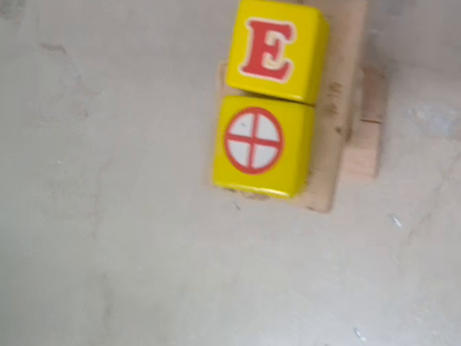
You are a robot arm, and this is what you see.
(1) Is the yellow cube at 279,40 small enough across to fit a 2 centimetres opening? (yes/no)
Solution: no
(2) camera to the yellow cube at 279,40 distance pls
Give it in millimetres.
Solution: 154 millimetres
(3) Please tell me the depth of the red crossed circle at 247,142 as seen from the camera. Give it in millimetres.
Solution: 156 millimetres
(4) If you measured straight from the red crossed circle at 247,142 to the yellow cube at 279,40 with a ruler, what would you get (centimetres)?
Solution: 3.3 centimetres
